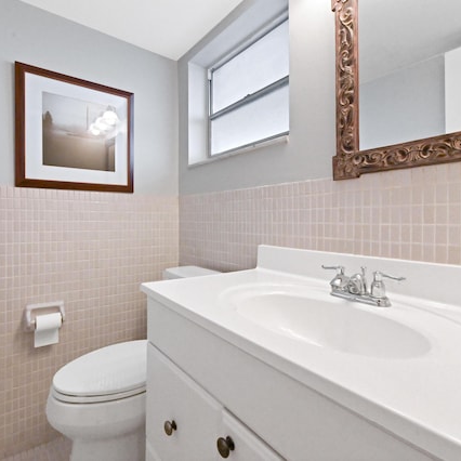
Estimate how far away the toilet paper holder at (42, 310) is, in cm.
137.2
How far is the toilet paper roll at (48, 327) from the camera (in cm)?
135.5
